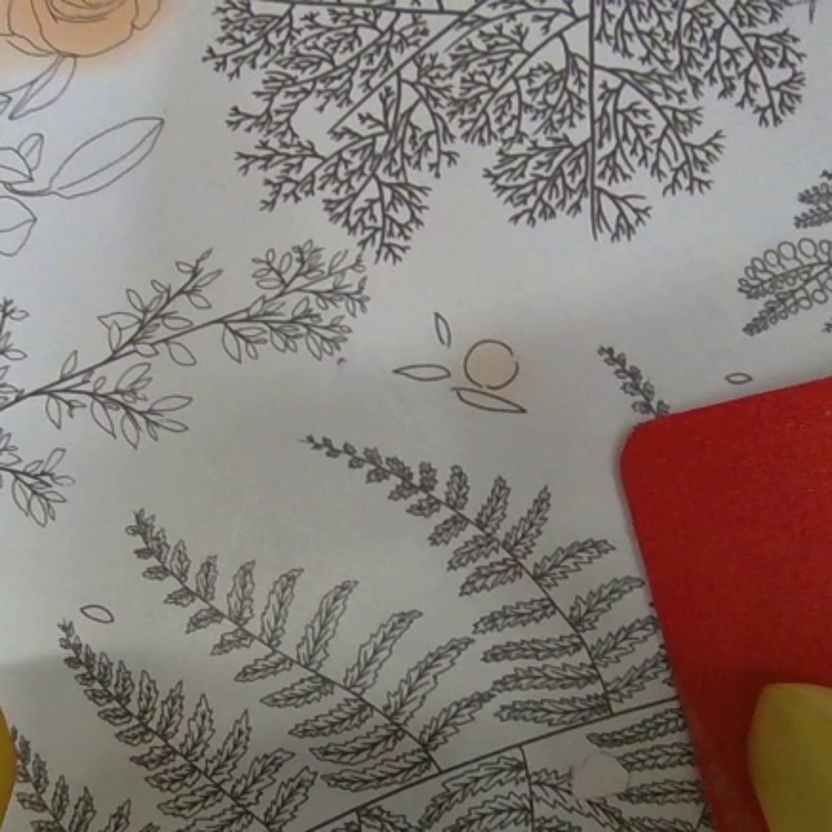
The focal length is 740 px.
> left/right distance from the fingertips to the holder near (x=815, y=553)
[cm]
Right 5.7 cm
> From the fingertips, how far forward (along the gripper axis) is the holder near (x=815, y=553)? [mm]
About 11 mm
